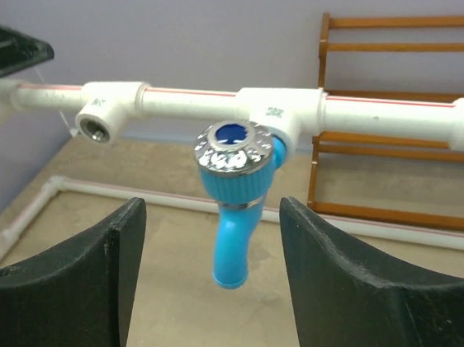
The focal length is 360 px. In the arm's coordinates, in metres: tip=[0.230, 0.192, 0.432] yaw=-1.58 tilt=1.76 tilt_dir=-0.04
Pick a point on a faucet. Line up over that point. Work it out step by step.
Faucet: at (233, 188)
Spot straight below the gripper: (234, 291)
Error right in the image: about 0.009 m
Error up in the image: about 0.017 m
Image right, in the arm's axes = (cos(yaw), sin(yaw)) = (cos(-1.58), sin(-1.58)) = (-0.009, -1.000)
Image up, in the arm's axes = (-sin(yaw), cos(yaw)) = (1.000, -0.009)
Move = error right * image right + error up * image up = 0.009 * (-0.009, -1.000) + 0.017 * (1.000, -0.009) = (0.017, -0.009) m
Goal = tip + move = (0.230, 0.192) + (0.017, -0.009) = (0.247, 0.183) m
Length of the move = sqrt(0.017^2 + (-0.009)^2) = 0.019 m
Already lined up (within 0.02 m)? 0.019 < 0.02, so yes
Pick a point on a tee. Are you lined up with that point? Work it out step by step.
Tee: at (285, 110)
Spot straight below the gripper: (234, 291)
Error right in the image: about 0.045 m
Error up in the image: about 0.106 m
Image right, in the arm's axes = (cos(yaw), sin(yaw)) = (cos(-1.58), sin(-1.58)) = (-0.009, -1.000)
Image up, in the arm's axes = (-sin(yaw), cos(yaw)) = (1.000, -0.009)
Move = error right * image right + error up * image up = 0.045 * (-0.009, -1.000) + 0.106 * (1.000, -0.009) = (0.106, -0.046) m
Goal = tip + move = (0.230, 0.192) + (0.106, -0.046) = (0.336, 0.146) m
Length of the move = sqrt(0.106^2 + (-0.046)^2) = 0.116 m
Lined up (within 0.02 m)? 0.116 >= 0.02, so no
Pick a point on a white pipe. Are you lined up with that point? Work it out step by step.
White pipe: at (190, 96)
Spot straight below the gripper: (234, 291)
Error right in the image: about -0.024 m
Error up in the image: about 0.153 m
Image right, in the arm's axes = (cos(yaw), sin(yaw)) = (cos(-1.58), sin(-1.58)) = (-0.009, -1.000)
Image up, in the arm's axes = (-sin(yaw), cos(yaw)) = (1.000, -0.009)
Move = error right * image right + error up * image up = -0.024 * (-0.009, -1.000) + 0.153 * (1.000, -0.009) = (0.153, 0.023) m
Goal = tip + move = (0.230, 0.192) + (0.153, 0.023) = (0.383, 0.215) m
Length of the move = sqrt(0.153^2 + 0.023^2) = 0.155 m
Lined up (within 0.02 m)? 0.155 >= 0.02, so no
